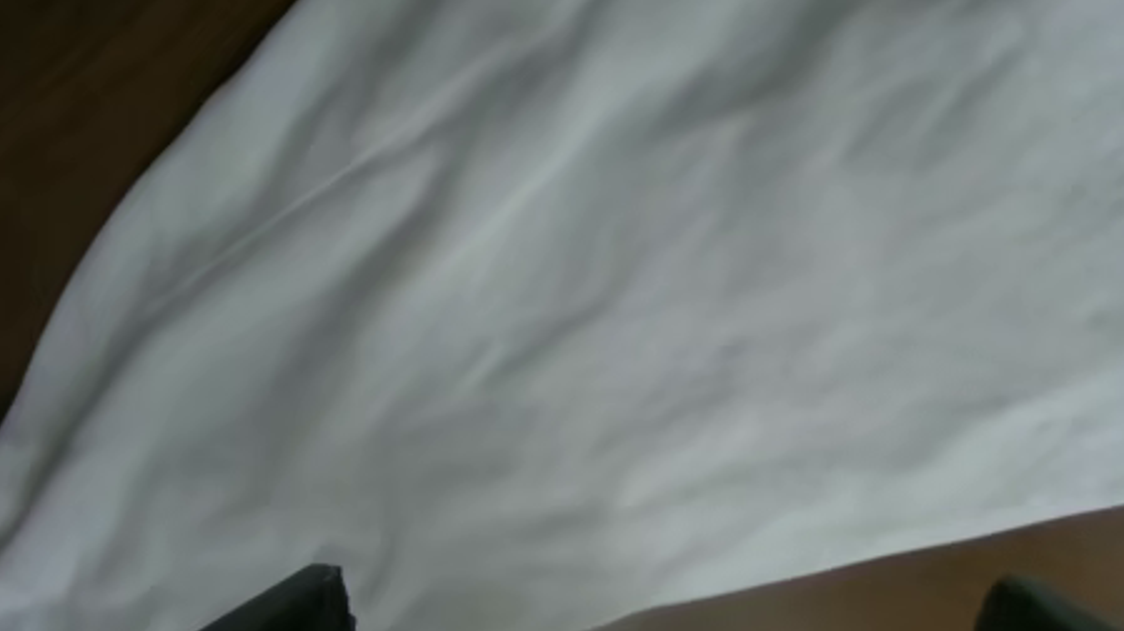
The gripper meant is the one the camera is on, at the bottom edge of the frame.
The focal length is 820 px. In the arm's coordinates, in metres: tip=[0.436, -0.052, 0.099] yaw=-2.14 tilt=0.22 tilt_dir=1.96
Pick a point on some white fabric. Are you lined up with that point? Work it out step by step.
White fabric: at (767, 224)
Spot straight below the gripper: (727, 203)
Gap right in the image ~ 0.009 m
Gap up in the image ~ -0.004 m
Image right, in the arm's axes = (cos(yaw), sin(yaw)) = (cos(-2.14), sin(-2.14)) = (-0.539, -0.842)
Image up, in the arm's axes = (-sin(yaw), cos(yaw)) = (0.842, -0.539)
Move = gap right * image right + gap up * image up = 0.009 * (-0.539, -0.842) + (-0.004) * (0.842, -0.539) = (-0.008, -0.005) m
Target = tip + move = (0.436, -0.052) + (-0.008, -0.005) = (0.428, -0.057) m
Length of the move = sqrt((-0.008)**2 + (-0.005)**2) = 0.009 m
Lined up (within 0.02 m)? 0.009 < 0.02, so yes
